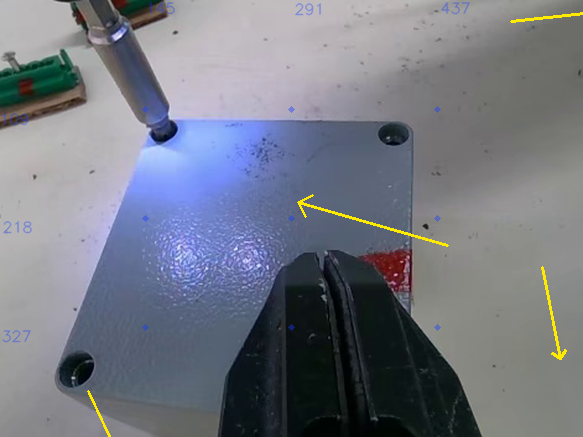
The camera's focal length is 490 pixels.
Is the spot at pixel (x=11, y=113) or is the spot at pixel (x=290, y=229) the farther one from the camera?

The spot at pixel (x=11, y=113)

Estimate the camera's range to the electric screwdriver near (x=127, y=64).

11.6 cm

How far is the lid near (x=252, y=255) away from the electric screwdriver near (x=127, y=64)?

5.5 cm

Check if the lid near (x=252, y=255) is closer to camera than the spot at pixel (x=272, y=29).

Yes

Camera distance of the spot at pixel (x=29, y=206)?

19.3 cm

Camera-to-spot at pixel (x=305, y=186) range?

12.2 cm

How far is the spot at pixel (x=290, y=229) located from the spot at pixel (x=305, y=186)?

1.4 cm

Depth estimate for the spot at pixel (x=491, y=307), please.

15.4 cm

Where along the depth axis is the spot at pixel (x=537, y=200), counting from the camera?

17.5 cm

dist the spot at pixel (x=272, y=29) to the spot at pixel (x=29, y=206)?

14.1 cm

